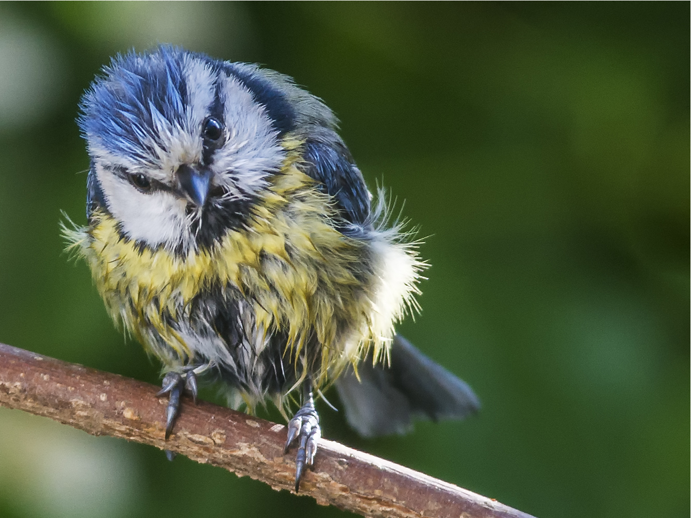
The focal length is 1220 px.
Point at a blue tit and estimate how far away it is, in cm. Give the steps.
Location: (253, 247)
Edges: (105, 70), (403, 428)
Size in the image = √((403 − 105)² + (428 − 70)²) = 466 px
True size ≈ 5.9 cm
Depth = focal length × true size / size in the image = 1220 × 5.9 / 466 = 15.4 cm
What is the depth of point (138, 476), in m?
0.181
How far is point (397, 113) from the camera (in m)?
0.191
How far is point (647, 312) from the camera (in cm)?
18.2
